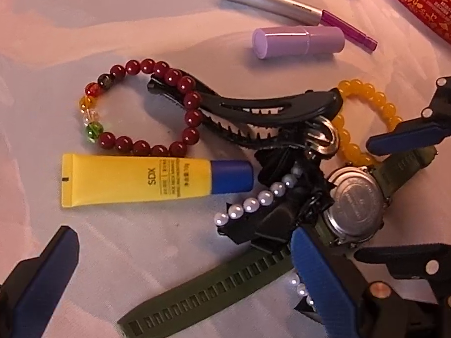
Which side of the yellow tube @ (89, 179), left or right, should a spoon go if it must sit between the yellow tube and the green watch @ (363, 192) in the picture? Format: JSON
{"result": "right"}
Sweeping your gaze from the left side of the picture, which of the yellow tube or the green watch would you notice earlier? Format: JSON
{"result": "the yellow tube"}
